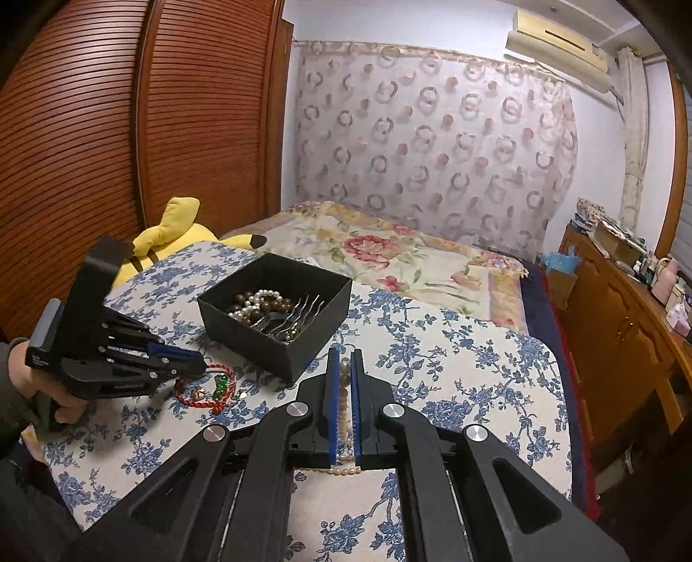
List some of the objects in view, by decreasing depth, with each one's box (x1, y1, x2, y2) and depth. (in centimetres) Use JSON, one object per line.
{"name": "patterned curtain", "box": [296, 41, 577, 257], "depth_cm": 162.5}
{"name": "cardboard box", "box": [546, 269, 578, 310], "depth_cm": 131.6}
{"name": "floral blanket", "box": [236, 201, 528, 333], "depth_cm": 115.9}
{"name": "yellow plush toy", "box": [113, 198, 266, 288], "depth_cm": 63.7}
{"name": "black box", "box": [197, 253, 352, 383], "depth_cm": 34.2}
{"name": "floral blanket", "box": [44, 242, 572, 562], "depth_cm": 27.5}
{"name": "red braided bracelet", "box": [174, 364, 237, 415], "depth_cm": 23.9}

